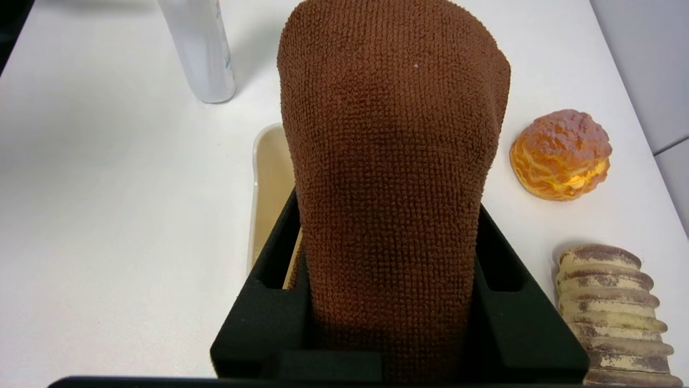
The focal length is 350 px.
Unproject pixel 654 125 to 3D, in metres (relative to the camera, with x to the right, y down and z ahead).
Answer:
(0.318, -0.073, 0.358)

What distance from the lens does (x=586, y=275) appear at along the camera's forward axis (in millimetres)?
265

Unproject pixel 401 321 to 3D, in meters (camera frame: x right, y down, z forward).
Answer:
(0.011, 0.025, 0.068)

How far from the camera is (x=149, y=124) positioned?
0.287 meters

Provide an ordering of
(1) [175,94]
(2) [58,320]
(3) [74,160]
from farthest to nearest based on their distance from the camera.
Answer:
(1) [175,94] > (3) [74,160] > (2) [58,320]

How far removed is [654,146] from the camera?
35.7cm

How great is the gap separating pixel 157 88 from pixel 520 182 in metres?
0.335

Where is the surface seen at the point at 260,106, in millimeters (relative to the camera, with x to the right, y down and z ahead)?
(-76, -79, 307)

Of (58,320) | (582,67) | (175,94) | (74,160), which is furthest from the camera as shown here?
(582,67)

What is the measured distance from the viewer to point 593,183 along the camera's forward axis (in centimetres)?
29.1

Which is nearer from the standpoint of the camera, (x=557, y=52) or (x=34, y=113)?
(x=34, y=113)

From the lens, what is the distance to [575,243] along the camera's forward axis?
31.5 cm

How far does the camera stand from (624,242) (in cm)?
32.3

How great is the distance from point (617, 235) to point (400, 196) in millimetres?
358

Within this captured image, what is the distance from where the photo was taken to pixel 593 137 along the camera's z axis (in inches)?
11.00

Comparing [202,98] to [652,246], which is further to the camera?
[652,246]

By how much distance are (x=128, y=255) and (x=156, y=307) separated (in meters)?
0.044

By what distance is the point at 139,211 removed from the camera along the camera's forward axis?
260 mm

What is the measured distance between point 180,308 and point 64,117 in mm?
185

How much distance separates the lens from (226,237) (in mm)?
261

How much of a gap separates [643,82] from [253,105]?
405mm

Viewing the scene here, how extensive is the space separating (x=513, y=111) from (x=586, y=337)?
21.3 centimetres

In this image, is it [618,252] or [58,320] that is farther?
[618,252]
